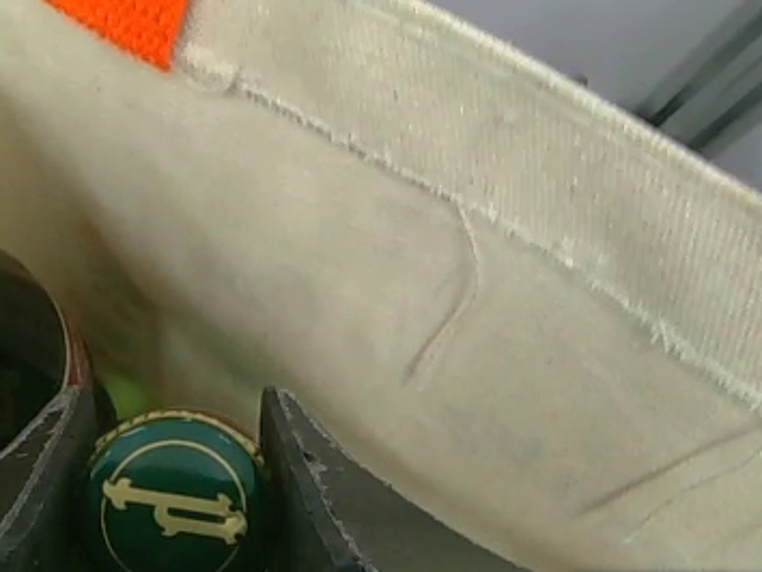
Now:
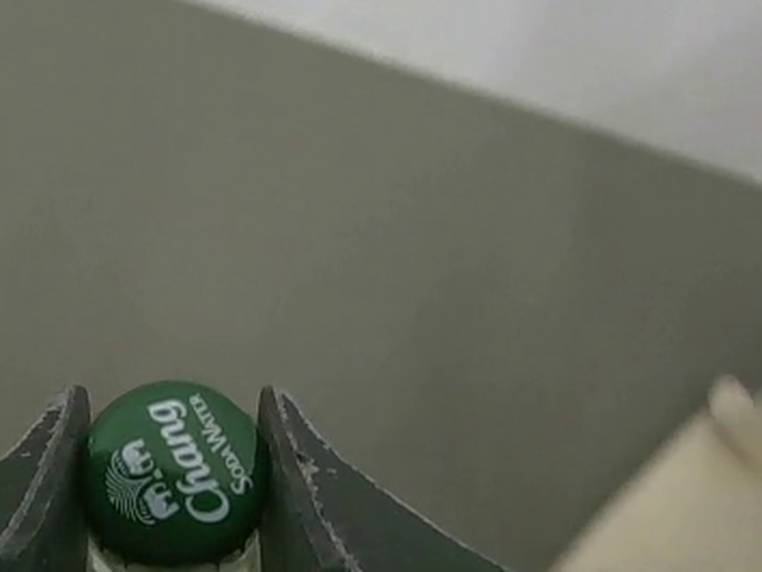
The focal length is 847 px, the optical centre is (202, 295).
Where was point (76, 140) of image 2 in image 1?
out of view
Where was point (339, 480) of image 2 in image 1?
on the gripper
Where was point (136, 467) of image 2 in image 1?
on the gripper
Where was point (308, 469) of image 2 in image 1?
on the gripper
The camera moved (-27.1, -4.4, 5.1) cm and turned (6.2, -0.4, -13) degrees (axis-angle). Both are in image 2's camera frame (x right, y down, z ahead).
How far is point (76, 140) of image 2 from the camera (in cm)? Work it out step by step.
In image 1: out of view, so can't triangulate
Depth by eye ~ 32.9 cm
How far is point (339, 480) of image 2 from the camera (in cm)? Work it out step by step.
In image 1: it moves with the camera, so can't triangulate
Depth by eye ~ 10.1 cm
